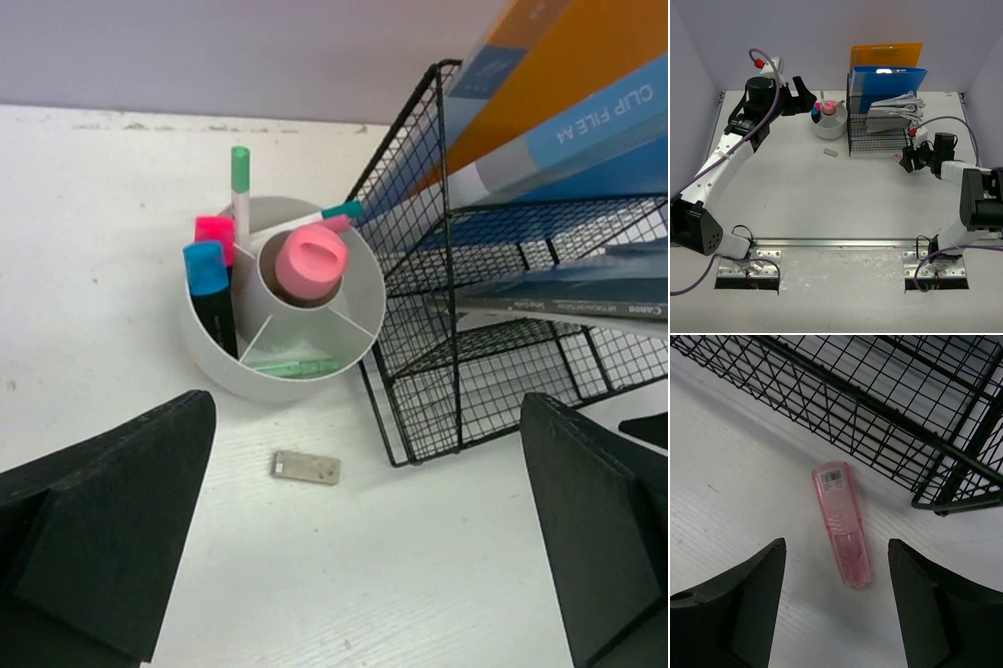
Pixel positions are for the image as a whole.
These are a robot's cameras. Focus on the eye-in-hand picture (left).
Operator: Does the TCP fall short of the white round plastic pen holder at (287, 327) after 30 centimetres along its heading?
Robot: Nope
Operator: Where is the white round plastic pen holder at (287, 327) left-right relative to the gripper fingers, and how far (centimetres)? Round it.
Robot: For the white round plastic pen holder at (287, 327): 7 centimetres left.
